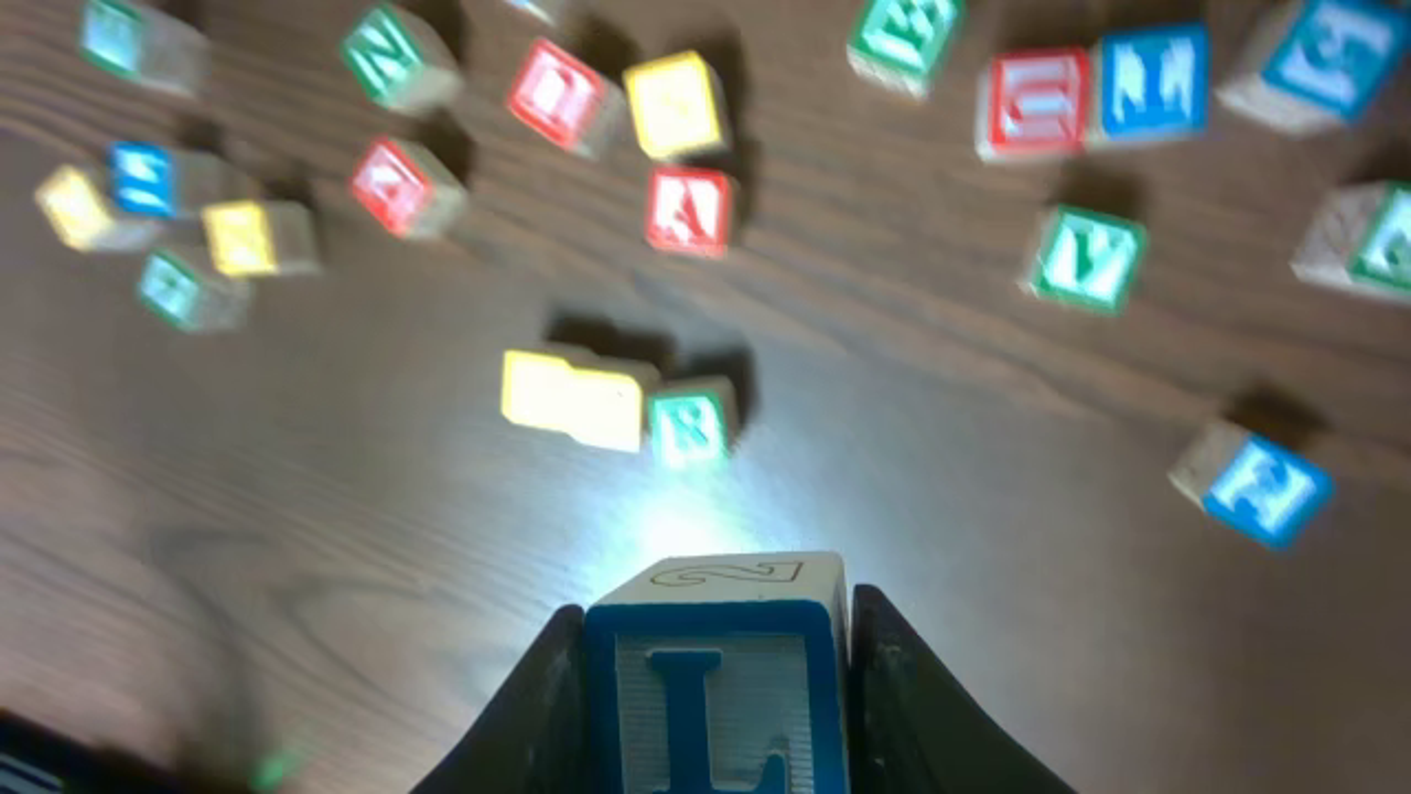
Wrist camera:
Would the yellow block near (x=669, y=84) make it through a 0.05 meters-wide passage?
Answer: Yes
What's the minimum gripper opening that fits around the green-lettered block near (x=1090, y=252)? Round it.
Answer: Approx. 0.03 meters
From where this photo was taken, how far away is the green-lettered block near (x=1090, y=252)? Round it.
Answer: Approx. 0.24 meters
